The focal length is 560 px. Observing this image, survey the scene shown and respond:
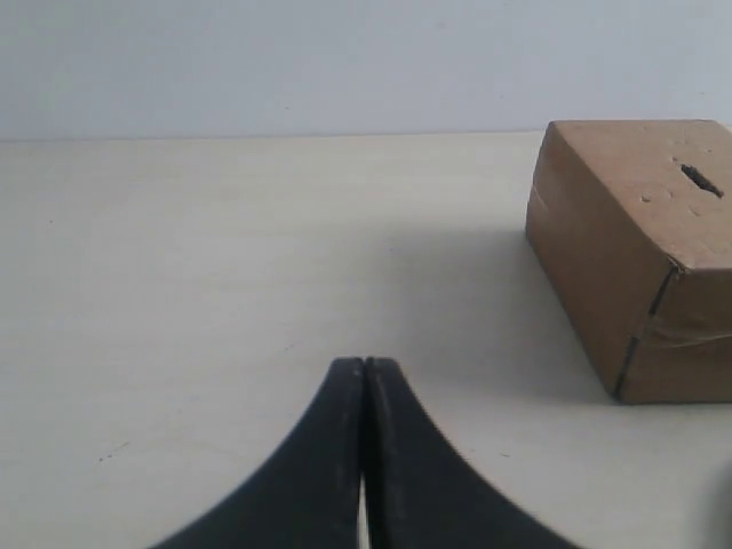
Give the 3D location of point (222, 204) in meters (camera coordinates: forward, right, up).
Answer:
(0.537, -0.135, 0.043)

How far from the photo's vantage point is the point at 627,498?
0.291 m

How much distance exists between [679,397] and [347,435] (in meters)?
0.322

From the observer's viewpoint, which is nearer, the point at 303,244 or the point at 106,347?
the point at 106,347

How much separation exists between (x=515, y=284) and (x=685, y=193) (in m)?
0.135

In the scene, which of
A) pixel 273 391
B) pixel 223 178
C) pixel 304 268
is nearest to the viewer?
pixel 273 391

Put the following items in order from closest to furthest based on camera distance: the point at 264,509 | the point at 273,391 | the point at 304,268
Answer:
1. the point at 264,509
2. the point at 273,391
3. the point at 304,268

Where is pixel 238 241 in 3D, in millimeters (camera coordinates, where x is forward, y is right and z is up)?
(484, -108, 6)

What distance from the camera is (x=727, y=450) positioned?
1.035 feet

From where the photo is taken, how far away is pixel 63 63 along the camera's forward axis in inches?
23.78

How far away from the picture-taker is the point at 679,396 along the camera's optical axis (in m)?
0.337

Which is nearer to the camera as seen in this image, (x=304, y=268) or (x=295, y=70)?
(x=304, y=268)

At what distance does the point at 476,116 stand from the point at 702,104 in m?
0.278

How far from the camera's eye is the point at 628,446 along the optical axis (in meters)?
0.317

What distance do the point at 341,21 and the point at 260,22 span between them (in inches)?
3.35

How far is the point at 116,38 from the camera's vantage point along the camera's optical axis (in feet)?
1.945

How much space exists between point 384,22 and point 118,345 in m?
0.423

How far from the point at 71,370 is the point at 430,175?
376 millimetres

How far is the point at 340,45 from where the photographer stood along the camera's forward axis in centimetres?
61.3

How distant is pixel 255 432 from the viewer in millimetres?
321

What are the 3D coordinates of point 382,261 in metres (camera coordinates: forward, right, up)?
(0.461, 0.015, -0.010)

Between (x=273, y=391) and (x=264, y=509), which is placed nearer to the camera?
(x=264, y=509)

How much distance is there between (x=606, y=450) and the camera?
0.315 metres
